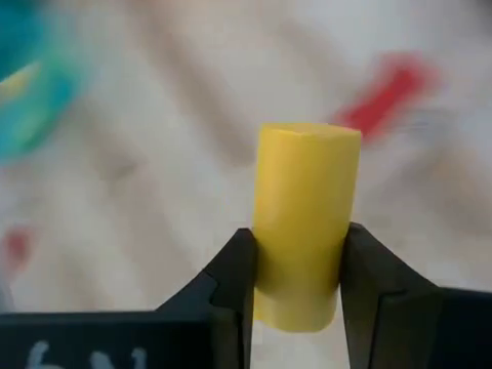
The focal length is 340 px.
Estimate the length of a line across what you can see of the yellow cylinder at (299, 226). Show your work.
Physical size: about 2.6 cm
Edges: (254, 222), (346, 231)
Size in the image = sqrt((346 - 254)^2 + (231 - 222)^2) = 92 px
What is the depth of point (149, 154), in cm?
35.2
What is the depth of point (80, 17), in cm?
38.9
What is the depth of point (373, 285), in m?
0.069
